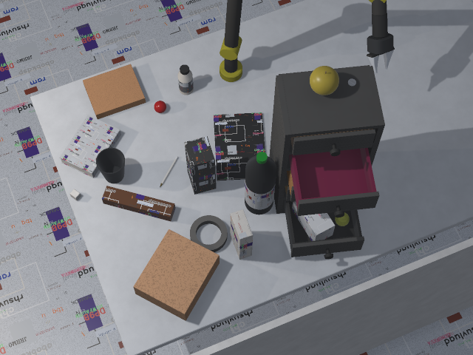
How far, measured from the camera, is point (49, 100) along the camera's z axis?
9.497 ft

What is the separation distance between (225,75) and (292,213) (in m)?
0.514

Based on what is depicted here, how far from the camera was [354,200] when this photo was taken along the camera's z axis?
2.335m

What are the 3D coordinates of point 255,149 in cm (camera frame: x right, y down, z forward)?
(5.9, -8.7, 281.3)

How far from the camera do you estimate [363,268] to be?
3410mm

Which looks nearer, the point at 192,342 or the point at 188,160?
the point at 188,160

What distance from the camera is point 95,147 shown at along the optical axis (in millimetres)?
2787

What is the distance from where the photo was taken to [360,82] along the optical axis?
7.637ft

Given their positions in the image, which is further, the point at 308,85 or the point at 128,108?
the point at 128,108

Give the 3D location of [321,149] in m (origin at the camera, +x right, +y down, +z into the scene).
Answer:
(0.222, -0.072, 2.337)

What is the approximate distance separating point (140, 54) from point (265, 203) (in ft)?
4.546

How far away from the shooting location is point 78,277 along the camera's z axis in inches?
133.53

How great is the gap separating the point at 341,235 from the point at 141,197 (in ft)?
1.998

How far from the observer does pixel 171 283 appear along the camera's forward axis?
2565mm

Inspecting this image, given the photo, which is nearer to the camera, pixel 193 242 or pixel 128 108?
pixel 193 242

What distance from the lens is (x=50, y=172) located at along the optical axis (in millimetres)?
3574

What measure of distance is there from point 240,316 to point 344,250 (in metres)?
0.800
